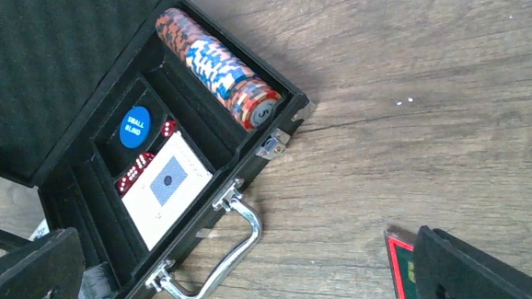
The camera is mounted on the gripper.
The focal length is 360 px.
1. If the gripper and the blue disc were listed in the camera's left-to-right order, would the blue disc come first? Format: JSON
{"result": "yes"}
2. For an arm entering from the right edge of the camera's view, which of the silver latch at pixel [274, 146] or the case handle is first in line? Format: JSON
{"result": "the silver latch"}
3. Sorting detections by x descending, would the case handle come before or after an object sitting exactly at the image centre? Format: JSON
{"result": "after"}
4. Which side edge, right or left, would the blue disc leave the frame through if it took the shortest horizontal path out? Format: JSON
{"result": "left"}
